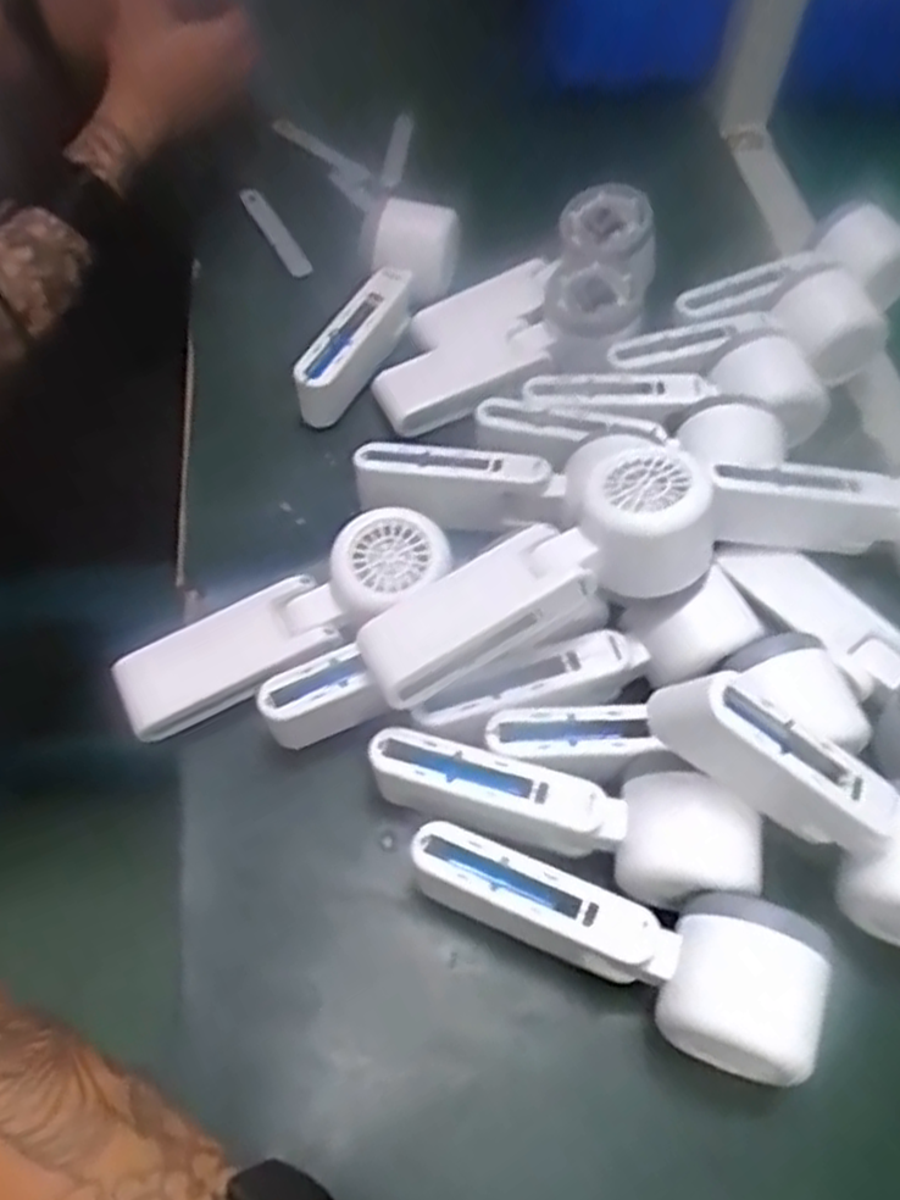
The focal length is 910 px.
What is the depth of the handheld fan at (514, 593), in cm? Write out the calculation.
Edge pixels: (360, 650), (712, 493)
Actual span ≈ 17.3 cm
Span in pixels = sqrt((712 - 360)^2 + (650 - 493)^2) = 385 px
Depth = focal length * actual span / span in pixels = 910 * 17.3 / 385 = 40.9 cm
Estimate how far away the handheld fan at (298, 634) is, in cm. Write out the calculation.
Edge pixels: (126, 717), (439, 527)
Actual span ≈ 17.5 cm
Span in pixels = sqrt((439 - 126)^2 + (717 - 527)^2) = 366 px
Depth = focal length * actual span / span in pixels = 910 * 17.5 / 366 = 43.5 cm
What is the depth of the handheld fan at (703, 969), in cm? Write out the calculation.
Edge pixels: (413, 871), (826, 1008)
Actual span ≈ 17.7 cm
Span in pixels = sqrt((826 - 413)^2 + (1008 - 871)^2) = 435 px
Depth = focal length * actual span / span in pixels = 910 * 17.7 / 435 = 37.0 cm
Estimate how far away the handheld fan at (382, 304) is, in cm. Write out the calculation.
Edge pixels: (427, 202), (320, 429)
Actual span ≈ 15.0 cm
Span in pixels = sqrt((427 - 320)^2 + (429 - 202)^2) = 251 px
Depth = focal length * actual span / span in pixels = 910 * 15.0 / 251 = 54.4 cm
